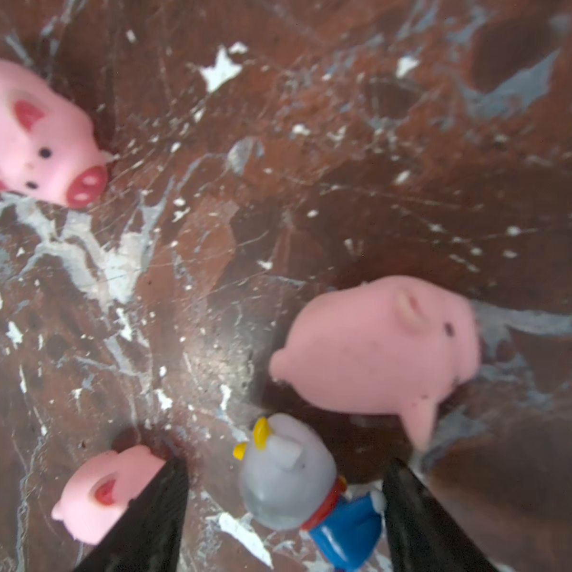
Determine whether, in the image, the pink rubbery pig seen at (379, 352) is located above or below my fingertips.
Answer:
above
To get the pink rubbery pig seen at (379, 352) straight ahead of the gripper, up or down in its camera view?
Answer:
up
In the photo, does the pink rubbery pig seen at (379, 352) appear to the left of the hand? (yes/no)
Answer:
no
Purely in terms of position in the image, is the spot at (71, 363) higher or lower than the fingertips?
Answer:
higher
